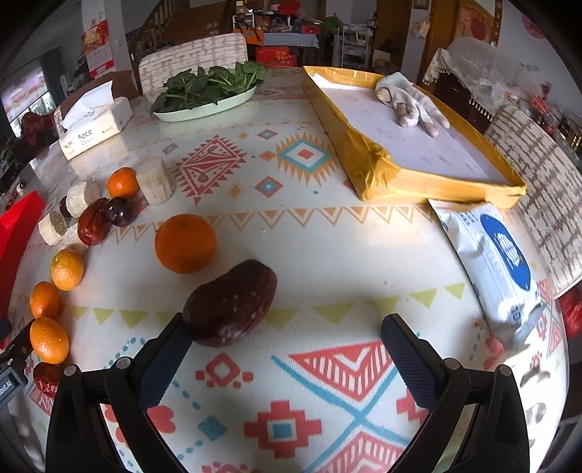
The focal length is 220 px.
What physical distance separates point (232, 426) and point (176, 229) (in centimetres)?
10.8

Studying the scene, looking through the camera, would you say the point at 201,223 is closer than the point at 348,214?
Yes

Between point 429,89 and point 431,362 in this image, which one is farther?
point 429,89

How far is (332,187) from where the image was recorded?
170mm

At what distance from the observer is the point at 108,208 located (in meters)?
0.133

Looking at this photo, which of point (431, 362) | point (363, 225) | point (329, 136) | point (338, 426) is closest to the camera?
point (431, 362)

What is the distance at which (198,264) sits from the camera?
0.383 feet

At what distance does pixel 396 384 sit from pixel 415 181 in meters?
0.127

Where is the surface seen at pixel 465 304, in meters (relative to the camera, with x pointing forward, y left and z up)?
(0.115, -0.123, -0.037)

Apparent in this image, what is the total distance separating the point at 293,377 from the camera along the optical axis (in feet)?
0.325

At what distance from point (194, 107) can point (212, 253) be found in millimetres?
218

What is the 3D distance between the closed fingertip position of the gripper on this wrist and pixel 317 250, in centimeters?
4.2

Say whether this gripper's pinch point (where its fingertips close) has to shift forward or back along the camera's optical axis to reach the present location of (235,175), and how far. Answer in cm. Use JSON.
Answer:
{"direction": "forward", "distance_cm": 4.9}

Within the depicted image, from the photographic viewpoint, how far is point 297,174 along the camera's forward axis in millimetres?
179

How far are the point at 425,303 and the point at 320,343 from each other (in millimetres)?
71

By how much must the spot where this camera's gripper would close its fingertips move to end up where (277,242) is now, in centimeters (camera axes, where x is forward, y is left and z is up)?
(1.3, 0.8, 4.2)

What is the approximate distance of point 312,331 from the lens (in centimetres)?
11.2

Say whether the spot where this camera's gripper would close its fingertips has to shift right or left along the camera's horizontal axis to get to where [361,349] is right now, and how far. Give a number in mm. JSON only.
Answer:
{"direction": "right", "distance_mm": 38}

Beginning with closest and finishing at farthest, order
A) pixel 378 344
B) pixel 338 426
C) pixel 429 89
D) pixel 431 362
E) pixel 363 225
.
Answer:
1. pixel 431 362
2. pixel 338 426
3. pixel 378 344
4. pixel 363 225
5. pixel 429 89

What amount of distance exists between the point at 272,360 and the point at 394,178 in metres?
0.131

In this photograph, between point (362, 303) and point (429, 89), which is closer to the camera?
point (362, 303)

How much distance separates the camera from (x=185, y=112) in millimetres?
232

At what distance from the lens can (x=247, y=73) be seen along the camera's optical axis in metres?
0.237

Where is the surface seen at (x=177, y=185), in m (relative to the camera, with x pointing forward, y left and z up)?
(0.176, 0.098, 0.059)

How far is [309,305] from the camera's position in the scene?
0.120 meters

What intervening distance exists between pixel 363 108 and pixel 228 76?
199 mm

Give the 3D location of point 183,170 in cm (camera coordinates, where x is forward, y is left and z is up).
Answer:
(18.6, 9.9, 7.7)
